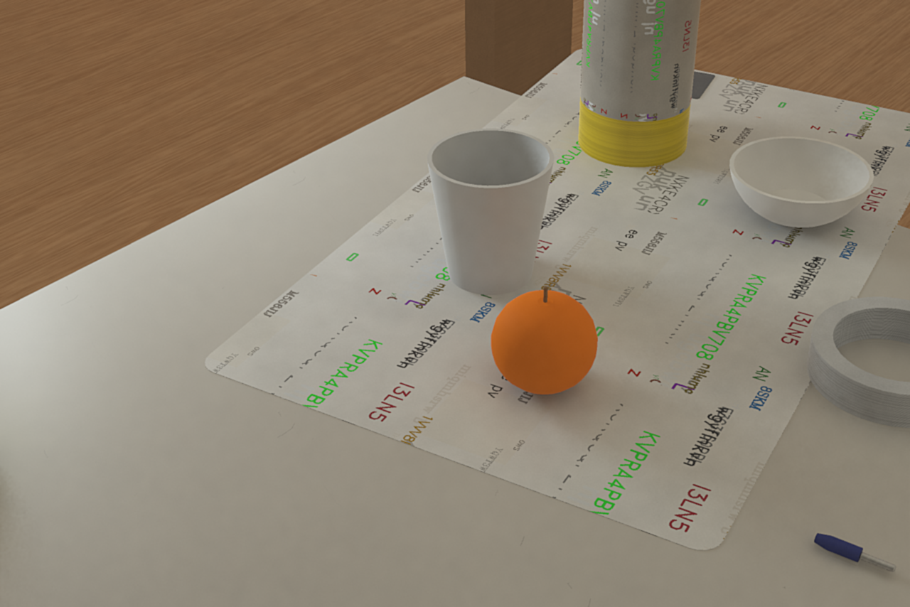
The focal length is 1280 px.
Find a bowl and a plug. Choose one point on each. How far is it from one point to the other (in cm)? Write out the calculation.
Bowl: pixel (800, 180), depth ≈ 96.7 cm
Plug: pixel (850, 551), depth ≈ 65.1 cm
Gap in the image plane ≈ 22.8 cm
Depth gap = 96.7 - 65.1 = 31.6 cm
Distance = √(gap in the image plane² + depth gap²) = √(22.8² + 31.6²) = 39.0 cm
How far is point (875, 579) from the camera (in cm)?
64.4
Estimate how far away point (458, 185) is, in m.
0.81
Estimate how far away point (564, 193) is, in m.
0.97
